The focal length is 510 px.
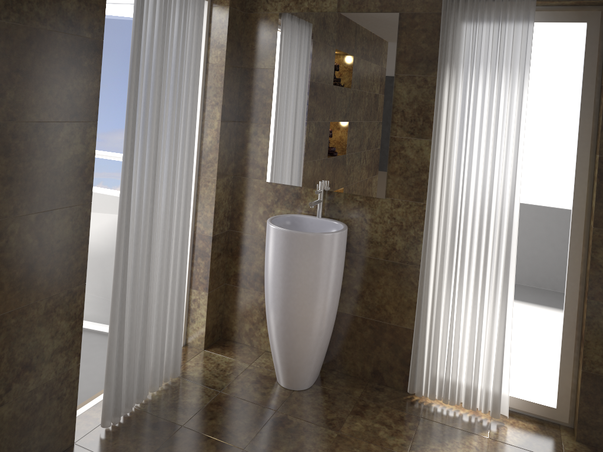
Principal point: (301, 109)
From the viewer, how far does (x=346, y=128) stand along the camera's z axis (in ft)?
9.95

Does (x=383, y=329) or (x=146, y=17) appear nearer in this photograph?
(x=146, y=17)

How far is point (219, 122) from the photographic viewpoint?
10.4ft

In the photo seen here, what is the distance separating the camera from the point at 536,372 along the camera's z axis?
3.25 metres

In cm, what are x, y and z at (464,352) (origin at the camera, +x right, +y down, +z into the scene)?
(88, 131, 274)

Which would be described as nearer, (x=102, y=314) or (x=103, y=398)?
(x=103, y=398)

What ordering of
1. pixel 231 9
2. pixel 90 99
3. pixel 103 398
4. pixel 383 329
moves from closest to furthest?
pixel 90 99, pixel 103 398, pixel 383 329, pixel 231 9

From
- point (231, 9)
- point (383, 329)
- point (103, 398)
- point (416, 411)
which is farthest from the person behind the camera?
point (231, 9)

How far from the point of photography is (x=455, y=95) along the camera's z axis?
2758 millimetres

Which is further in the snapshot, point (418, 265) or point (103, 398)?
point (418, 265)

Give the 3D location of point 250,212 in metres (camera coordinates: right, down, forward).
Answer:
(-0.33, 0.67, 3.29)

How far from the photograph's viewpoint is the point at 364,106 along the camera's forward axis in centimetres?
299

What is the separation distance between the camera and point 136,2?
92.5 inches

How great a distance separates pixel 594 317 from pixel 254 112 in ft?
7.11

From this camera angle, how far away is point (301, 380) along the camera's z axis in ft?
9.12

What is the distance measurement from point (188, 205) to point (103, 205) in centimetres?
87

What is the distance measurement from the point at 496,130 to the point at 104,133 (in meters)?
2.41

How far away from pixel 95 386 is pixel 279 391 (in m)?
0.99

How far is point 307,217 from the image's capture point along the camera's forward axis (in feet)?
10.1

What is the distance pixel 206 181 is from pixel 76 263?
1.09m

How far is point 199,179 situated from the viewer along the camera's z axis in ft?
10.5

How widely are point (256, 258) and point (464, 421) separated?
1.45m

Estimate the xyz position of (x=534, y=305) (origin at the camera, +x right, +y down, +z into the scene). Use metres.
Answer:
(2.03, 1.72, 4.44)
